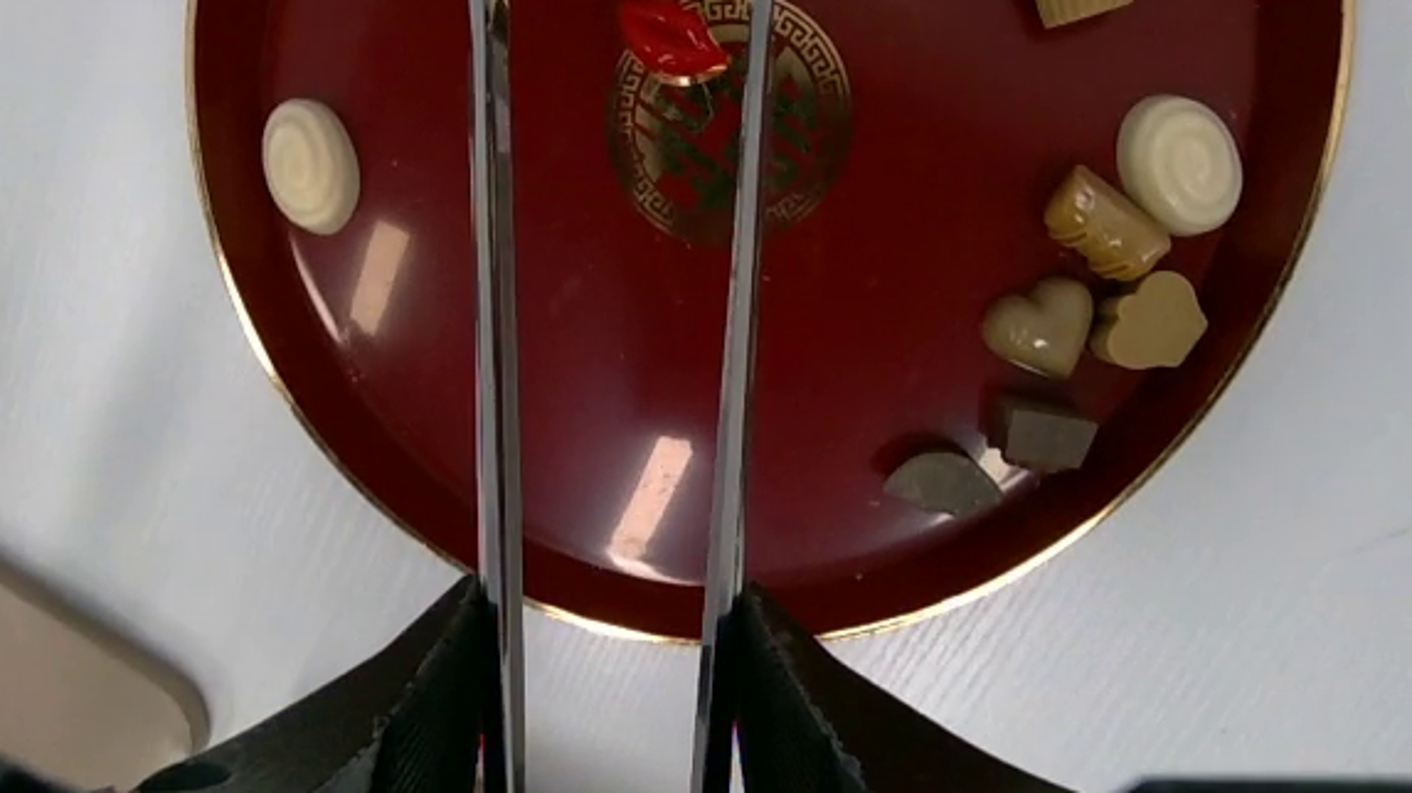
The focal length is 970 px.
<question>Taking max over x of the image's centre point and the tan candy at 1092,217, which would be picked, the centre or the object?</question>
<answer>The object</answer>
<question>Which is nearer to bumping into the bottom border of the picture: the brown cube at 1043,439 or the tan candy at 1092,217?</question>
<answer>The brown cube</answer>
